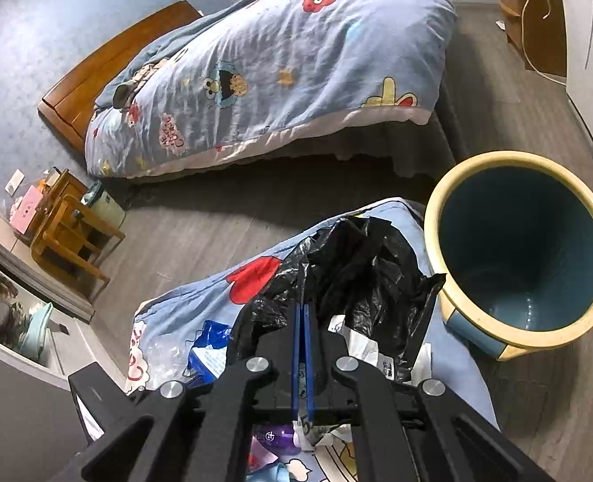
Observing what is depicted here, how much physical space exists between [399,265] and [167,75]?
2.847 ft

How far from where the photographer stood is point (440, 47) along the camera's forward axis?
0.245 meters

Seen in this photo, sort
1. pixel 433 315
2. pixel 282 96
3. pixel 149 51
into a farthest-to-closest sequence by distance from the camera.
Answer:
pixel 149 51 → pixel 282 96 → pixel 433 315

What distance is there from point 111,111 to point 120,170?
1.202 feet

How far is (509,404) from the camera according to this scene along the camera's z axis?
0.961 ft

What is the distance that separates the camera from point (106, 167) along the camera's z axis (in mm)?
1229

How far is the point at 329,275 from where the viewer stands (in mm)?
143

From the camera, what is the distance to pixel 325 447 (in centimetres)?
21.7

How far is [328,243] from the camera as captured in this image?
0.146 m

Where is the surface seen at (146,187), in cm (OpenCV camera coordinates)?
(-92.5, -32.9, 147.2)

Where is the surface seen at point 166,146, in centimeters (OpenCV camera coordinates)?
(-45.2, -32.7, 83.1)

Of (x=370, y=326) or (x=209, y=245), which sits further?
(x=209, y=245)

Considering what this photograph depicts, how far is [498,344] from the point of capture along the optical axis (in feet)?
0.591

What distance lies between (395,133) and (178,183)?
1.111 metres

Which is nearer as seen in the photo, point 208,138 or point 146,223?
point 208,138

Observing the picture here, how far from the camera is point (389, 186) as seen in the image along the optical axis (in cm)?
67.3

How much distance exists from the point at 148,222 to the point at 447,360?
133.0 cm

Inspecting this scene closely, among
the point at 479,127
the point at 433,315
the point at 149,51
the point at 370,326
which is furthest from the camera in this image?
the point at 149,51

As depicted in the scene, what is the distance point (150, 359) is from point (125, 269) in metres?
0.874

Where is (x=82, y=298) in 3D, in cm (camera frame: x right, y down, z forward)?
(-107.8, 28.0, 103.7)

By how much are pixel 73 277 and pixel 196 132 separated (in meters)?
1.136

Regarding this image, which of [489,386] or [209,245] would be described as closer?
[489,386]

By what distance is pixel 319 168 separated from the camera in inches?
32.36
